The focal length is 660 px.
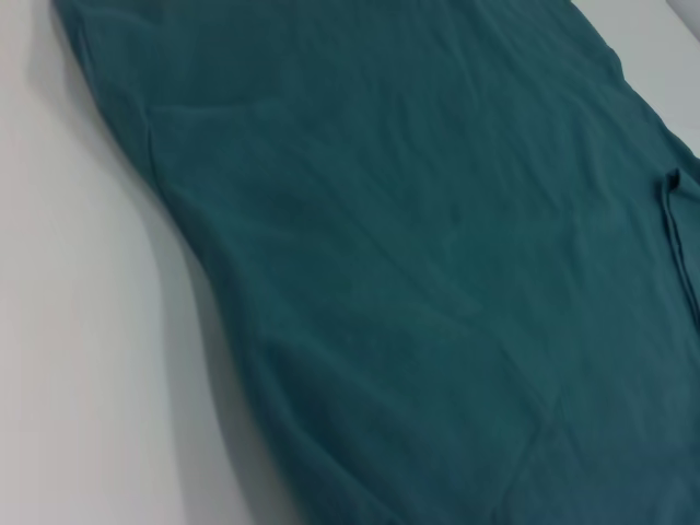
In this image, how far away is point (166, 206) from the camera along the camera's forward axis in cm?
25.1

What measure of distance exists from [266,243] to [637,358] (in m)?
0.21

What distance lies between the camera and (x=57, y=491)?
17.7cm

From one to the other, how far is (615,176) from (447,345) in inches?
10.30

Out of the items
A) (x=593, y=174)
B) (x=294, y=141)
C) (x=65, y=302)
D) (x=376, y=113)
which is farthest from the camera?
(x=593, y=174)

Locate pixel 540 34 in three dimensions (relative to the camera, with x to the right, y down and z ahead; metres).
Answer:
(0.167, -0.196, 0.567)

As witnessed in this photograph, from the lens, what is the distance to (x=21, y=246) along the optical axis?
0.21 metres

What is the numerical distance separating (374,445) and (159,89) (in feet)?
0.56

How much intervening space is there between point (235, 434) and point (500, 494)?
10.3 centimetres

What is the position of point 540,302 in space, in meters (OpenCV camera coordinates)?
(0.100, 0.018, 0.337)

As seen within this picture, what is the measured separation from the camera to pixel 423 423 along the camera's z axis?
0.811ft

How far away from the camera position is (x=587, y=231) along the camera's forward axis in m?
0.41

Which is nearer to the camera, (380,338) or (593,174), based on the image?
(380,338)

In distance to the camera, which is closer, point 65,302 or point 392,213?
point 65,302

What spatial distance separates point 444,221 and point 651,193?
0.23 m

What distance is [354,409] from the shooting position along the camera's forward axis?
0.23 meters

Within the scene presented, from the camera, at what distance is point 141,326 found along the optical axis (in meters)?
0.22

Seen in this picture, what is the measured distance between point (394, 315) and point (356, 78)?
161mm

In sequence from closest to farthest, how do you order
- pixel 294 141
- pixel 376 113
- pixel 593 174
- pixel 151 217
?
pixel 151 217
pixel 294 141
pixel 376 113
pixel 593 174

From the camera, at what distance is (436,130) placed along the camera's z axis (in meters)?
0.39

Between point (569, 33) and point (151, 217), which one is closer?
point (151, 217)

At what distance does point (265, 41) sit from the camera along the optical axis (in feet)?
1.14

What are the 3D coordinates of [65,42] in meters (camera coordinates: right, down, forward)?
(-0.114, -0.092, 0.276)
